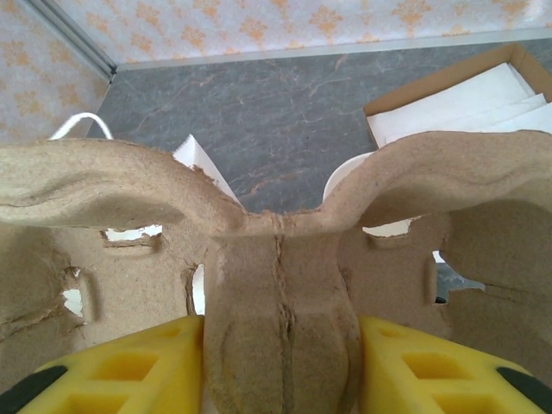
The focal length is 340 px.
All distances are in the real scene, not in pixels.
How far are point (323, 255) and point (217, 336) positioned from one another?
0.096ft

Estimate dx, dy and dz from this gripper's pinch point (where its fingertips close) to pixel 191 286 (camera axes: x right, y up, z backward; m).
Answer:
(-0.028, 0.010, -0.010)

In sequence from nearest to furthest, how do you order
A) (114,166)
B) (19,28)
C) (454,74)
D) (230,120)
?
(114,166) → (454,74) → (230,120) → (19,28)

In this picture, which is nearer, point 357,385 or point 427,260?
point 357,385

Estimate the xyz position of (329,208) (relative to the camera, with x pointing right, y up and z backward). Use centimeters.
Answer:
(1.1, -0.1, -7.4)

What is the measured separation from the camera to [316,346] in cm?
7.2

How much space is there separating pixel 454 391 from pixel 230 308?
1.76 inches

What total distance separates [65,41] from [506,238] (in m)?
0.94

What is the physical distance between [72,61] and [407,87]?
74.8 centimetres

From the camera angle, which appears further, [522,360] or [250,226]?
[522,360]

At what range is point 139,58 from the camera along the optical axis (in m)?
0.80

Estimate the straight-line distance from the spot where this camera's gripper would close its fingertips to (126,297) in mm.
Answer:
51

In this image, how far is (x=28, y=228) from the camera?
9.8 cm

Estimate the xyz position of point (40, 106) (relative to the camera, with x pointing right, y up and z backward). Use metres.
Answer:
(-0.517, 0.212, -0.724)

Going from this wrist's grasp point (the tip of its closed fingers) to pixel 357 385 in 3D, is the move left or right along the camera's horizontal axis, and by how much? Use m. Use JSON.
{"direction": "right", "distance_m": 0.018}

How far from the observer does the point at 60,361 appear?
6.6 centimetres

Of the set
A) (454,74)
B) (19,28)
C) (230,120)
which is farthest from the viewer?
(19,28)

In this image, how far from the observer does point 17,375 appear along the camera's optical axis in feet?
0.33

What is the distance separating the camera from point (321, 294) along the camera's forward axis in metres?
0.07

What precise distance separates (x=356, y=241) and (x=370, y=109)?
41.6 cm

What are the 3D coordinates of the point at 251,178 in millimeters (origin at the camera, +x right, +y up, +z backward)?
(-46, 41, -554)

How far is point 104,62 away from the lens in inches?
32.37

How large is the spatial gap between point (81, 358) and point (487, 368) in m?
0.08

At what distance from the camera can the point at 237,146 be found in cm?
59.2

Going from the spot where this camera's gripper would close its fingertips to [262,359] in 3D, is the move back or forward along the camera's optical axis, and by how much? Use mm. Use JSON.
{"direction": "back", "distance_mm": 21}

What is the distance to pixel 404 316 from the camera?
0.11 meters

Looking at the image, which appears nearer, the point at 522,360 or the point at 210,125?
the point at 522,360
